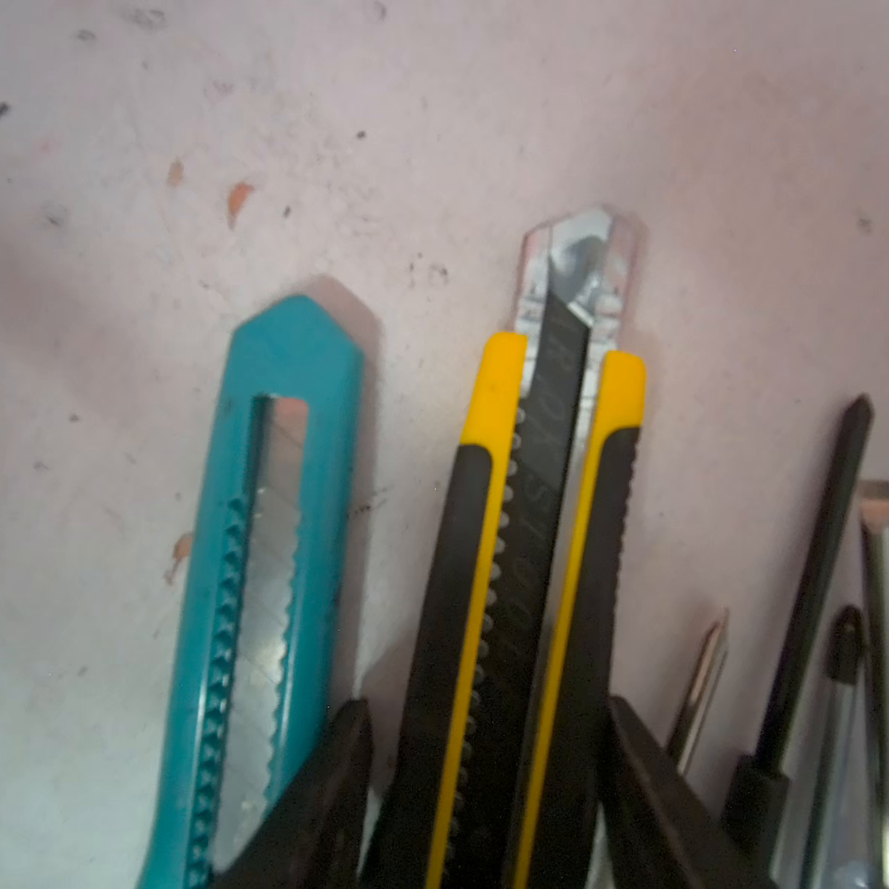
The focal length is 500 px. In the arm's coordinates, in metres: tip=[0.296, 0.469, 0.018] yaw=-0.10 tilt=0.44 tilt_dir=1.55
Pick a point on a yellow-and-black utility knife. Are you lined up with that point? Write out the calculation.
Yellow-and-black utility knife: pixel (492, 798)
Where the gripper would land: (472, 726)
Gap right in the picture ≈ 0.005 m
Gap up in the picture ≈ -0.006 m
Picture right, in the arm's axes = (cos(yaw), sin(yaw)) = (cos(-0.10), sin(-0.10)) = (0.995, -0.100)
Picture up, in the arm's axes = (-sin(yaw), cos(yaw)) = (0.100, 0.995)
Move = gap right · picture right + gap up · picture up = 0.005 · (0.995, -0.100) + (-0.006) · (0.100, 0.995) = (0.004, -0.006) m
Target = tip + move = (0.296, 0.469) + (0.004, -0.006) = (0.300, 0.463) m
Length of the move = √(0.004² + (-0.006)²) = 0.007 m
Lined up (within 0.02 m)? 0.007 < 0.02, so yes
